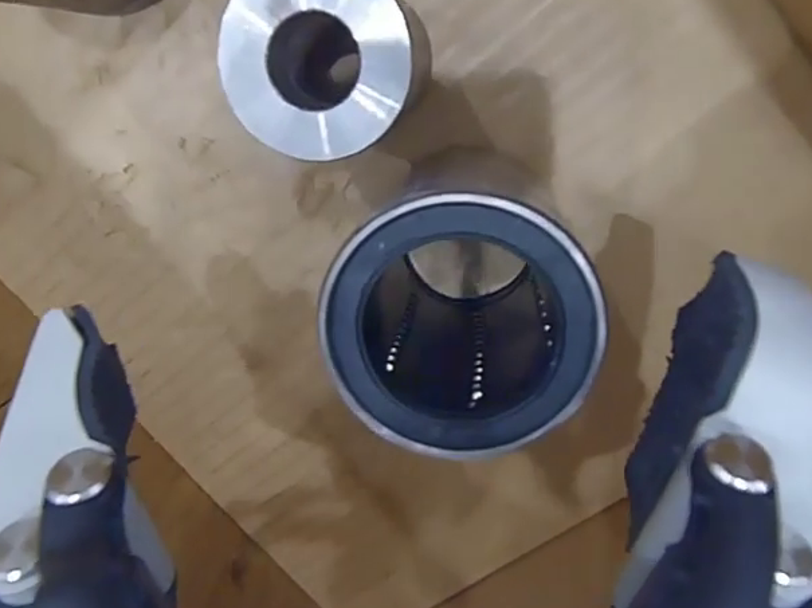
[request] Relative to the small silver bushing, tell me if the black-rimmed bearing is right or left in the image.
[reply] right
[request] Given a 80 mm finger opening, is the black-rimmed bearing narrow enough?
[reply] Yes
